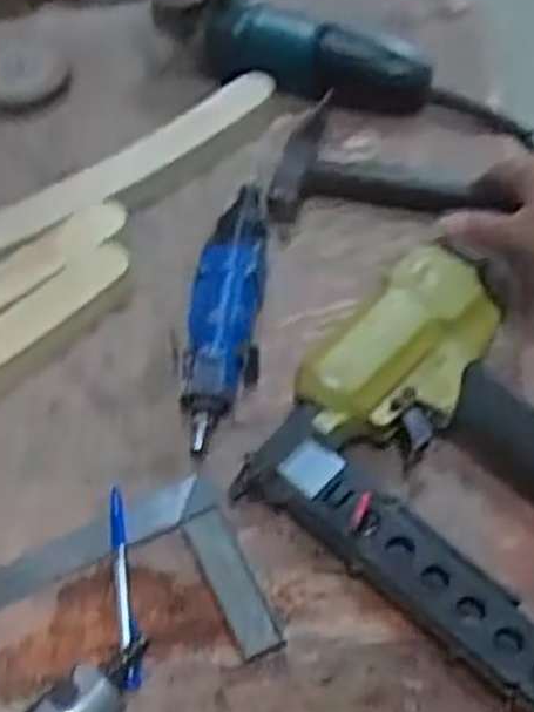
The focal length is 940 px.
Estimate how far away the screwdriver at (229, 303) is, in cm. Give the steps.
Edge pixels: (225, 211), (203, 452)
Physical size parallel to the image plane ≈ 18.3 cm
Apparent size = √((225 - 203)² + (452 - 211)²) = 242 px
Distance = focal length × physical size / apparent size = 940 × 18.3 / 242 = 71.1 cm
